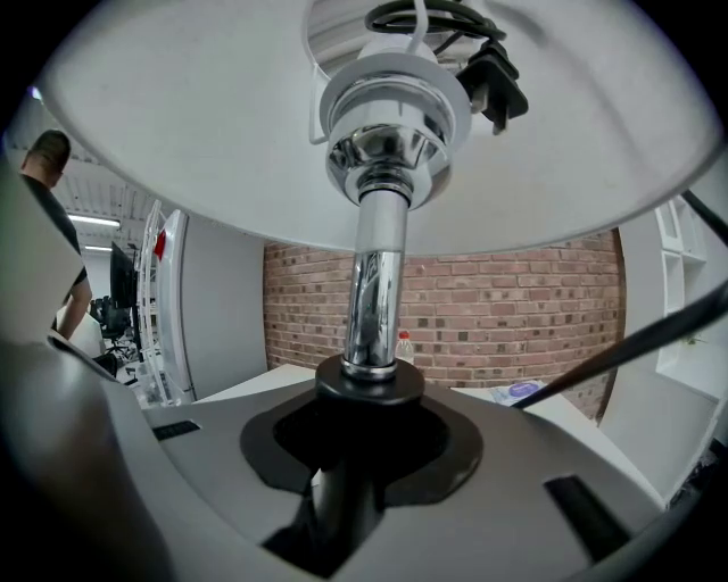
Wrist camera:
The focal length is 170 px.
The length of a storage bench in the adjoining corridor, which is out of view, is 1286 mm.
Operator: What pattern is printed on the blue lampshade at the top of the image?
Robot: The lampshade is white rather than blue, and it appears plain.
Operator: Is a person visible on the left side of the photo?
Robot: Yes, a person is visible on the left side of the photo.
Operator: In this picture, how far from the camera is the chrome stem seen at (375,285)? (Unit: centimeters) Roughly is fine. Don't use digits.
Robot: Seven centimetres.
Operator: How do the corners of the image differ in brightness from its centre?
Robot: The corners of the image are considerably darker than its centre.
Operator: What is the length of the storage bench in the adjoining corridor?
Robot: The storage bench in the adjoining corridor is 1286 mm long.
